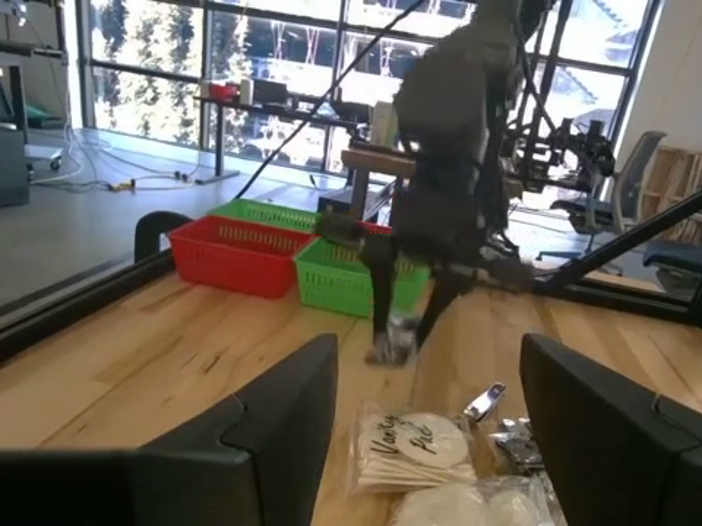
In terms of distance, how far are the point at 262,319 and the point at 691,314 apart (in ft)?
2.01

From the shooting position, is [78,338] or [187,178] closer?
[78,338]

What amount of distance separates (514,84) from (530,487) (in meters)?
0.31

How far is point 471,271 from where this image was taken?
0.36m

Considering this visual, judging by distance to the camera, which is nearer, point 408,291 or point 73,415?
point 73,415

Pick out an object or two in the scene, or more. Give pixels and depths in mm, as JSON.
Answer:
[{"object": "packets", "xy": [414, 446], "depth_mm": 322}]

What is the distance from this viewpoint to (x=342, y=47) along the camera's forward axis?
3904 mm

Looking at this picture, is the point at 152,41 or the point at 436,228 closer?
the point at 436,228

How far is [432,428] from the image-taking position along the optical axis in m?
0.34

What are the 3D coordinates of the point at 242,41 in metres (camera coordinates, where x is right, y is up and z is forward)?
(-0.906, 1.865, 4.091)

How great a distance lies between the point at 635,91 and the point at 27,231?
4.51m

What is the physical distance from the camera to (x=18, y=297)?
2210 mm

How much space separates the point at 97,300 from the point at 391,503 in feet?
1.18

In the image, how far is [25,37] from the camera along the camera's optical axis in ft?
12.74

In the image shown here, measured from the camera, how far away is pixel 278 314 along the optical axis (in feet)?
1.76

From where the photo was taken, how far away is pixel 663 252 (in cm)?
232.2

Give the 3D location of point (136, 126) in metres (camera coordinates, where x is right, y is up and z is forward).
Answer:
(-1.942, 1.248, 4.519)

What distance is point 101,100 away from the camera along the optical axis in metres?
4.50
